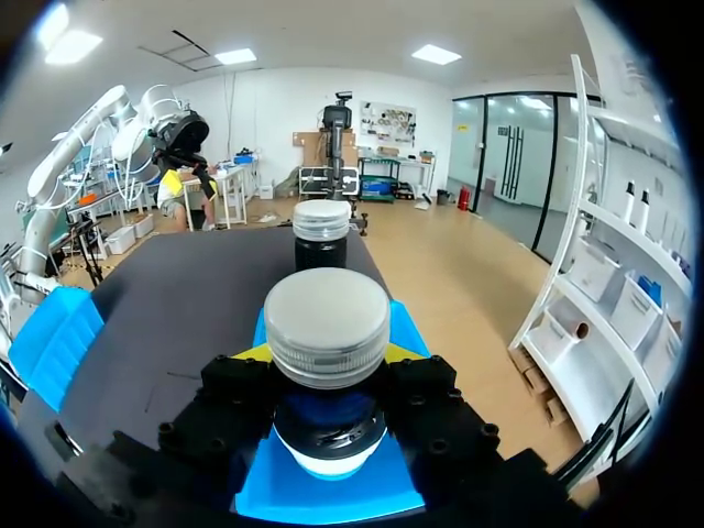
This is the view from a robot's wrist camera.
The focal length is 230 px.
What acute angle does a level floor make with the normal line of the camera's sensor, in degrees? About 30 deg
